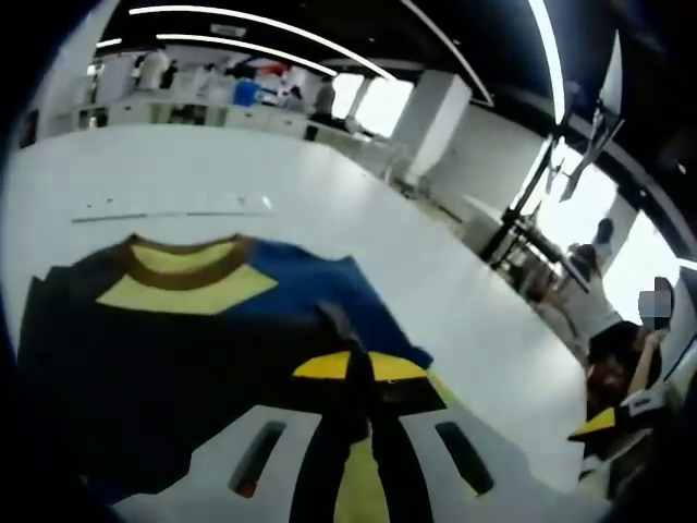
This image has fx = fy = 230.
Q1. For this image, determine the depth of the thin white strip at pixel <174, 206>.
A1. About 21.5 cm.

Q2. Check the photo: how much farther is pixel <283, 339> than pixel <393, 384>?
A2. About 7.2 cm.

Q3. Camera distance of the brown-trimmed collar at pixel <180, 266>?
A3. About 15.3 cm.

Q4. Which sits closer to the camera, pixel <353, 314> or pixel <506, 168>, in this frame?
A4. Pixel <353, 314>.

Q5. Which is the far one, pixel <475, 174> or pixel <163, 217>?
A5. Pixel <475, 174>.

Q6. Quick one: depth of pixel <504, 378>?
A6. About 20.2 cm.

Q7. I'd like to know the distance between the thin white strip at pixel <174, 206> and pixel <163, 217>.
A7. About 2.9 cm.

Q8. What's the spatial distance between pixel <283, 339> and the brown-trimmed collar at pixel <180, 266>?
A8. About 10.9 cm.

